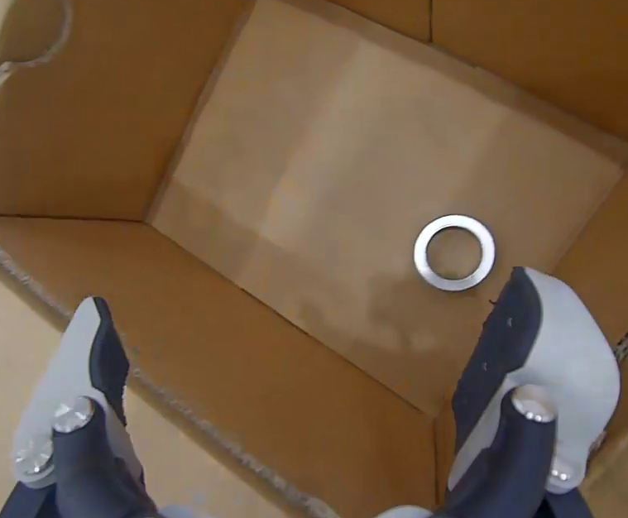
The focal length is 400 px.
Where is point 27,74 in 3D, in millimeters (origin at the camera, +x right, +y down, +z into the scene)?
(-148, -95, 197)

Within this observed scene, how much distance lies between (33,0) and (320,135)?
18.0 centimetres

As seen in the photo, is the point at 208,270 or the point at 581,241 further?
the point at 208,270

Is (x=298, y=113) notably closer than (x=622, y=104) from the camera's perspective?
No

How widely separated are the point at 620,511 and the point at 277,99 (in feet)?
0.98

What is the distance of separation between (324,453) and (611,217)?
8.00 inches

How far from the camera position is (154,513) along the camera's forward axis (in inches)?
2.29

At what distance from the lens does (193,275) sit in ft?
0.96

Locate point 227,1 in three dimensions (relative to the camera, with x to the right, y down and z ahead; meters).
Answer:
(-0.064, -0.187, 0.285)

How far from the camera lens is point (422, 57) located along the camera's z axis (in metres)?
0.27

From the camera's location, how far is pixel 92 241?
0.850ft

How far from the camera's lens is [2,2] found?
0.576ft

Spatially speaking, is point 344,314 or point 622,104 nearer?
point 622,104

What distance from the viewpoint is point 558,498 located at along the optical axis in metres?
0.08

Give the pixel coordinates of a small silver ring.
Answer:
(453, 253)

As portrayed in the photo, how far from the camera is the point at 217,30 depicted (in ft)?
0.96

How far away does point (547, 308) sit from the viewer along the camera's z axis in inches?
3.29

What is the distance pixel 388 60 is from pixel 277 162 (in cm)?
10.6
